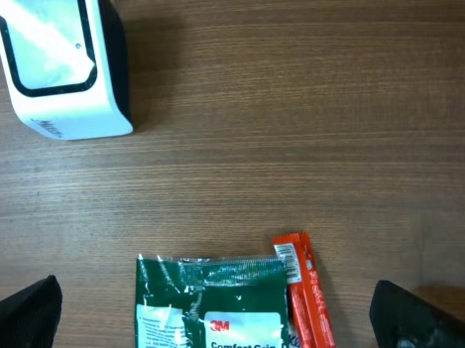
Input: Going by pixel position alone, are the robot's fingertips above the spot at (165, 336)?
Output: Yes.
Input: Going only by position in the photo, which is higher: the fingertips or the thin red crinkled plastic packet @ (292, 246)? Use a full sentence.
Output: The thin red crinkled plastic packet @ (292, 246) is higher in the photo.
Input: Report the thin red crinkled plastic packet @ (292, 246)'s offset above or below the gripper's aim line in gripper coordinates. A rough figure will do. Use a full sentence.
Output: For the arm to point straight at the thin red crinkled plastic packet @ (292, 246), its up/down shift in the tool frame is 93 millimetres down.
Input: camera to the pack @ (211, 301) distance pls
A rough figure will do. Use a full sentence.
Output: Along the camera's viewing axis, the pack @ (211, 301) is 260 millimetres out.
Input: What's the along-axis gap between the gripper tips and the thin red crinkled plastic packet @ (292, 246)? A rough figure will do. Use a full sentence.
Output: The forward offset of the thin red crinkled plastic packet @ (292, 246) from the gripper's fingertips along the gripper's pointing direction is 150 millimetres.
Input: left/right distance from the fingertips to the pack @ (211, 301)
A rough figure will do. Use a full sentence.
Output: Measured sideways from the fingers, the position of the pack @ (211, 301) is 4 millimetres left.
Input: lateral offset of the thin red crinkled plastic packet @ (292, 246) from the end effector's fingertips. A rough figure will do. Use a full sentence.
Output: Seen from the wrist camera, the thin red crinkled plastic packet @ (292, 246) is offset from the fingertips by 63 millimetres right.
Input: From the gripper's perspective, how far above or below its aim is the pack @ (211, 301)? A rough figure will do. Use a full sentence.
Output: To line the gripper up with the pack @ (211, 301) in its own frame, it must move 129 millimetres down.
